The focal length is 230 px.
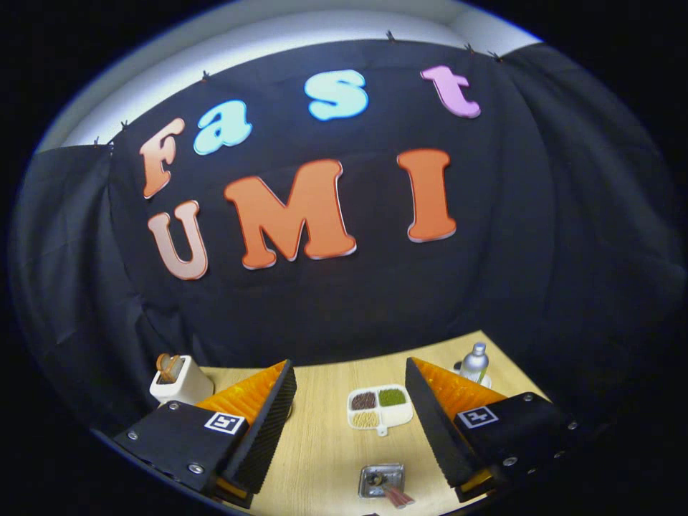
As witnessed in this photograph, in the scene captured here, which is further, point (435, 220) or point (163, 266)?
point (163, 266)

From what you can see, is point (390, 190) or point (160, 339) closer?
point (390, 190)

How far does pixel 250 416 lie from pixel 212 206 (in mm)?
715

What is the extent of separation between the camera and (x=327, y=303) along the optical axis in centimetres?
69.4

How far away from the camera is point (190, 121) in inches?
21.54

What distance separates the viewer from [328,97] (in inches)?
20.37

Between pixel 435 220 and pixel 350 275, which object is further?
pixel 350 275

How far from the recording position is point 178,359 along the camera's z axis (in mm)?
484

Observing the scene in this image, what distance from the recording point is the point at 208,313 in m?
0.750

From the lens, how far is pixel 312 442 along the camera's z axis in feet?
1.175

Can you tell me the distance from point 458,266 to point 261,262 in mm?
584

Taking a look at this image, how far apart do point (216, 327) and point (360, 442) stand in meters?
0.686

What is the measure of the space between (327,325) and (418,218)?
46.1 centimetres

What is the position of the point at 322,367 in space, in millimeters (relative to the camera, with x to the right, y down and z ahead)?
(-68, 393, 663)

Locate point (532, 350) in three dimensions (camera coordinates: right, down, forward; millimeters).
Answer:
(816, 448, 689)

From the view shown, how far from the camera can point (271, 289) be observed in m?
0.695

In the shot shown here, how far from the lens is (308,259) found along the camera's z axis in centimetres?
65.8

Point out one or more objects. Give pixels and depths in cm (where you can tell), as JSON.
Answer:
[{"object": "white divided dish", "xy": [379, 408], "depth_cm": 44.1}, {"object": "silver bottle", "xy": [474, 361], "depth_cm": 36.0}, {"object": "white toaster", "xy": [179, 379], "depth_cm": 42.5}, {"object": "small shiny metal holder", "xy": [380, 479]}, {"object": "wooden table", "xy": [321, 444]}]
